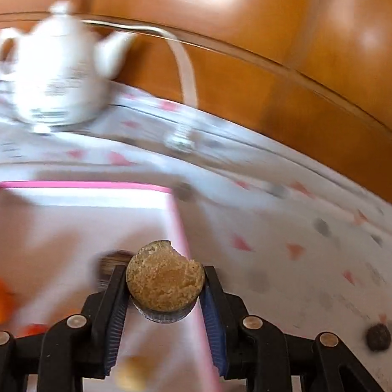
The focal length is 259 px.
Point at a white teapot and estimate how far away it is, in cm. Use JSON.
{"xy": [60, 67], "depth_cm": 29.4}
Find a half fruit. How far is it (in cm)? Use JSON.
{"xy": [165, 282], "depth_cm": 10.4}
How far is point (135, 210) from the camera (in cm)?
27.5
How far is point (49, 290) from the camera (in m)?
0.195
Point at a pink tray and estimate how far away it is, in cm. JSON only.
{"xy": [89, 186], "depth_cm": 25.7}
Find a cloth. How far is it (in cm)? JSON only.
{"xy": [312, 231], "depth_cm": 32.7}
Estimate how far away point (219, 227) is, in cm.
29.0
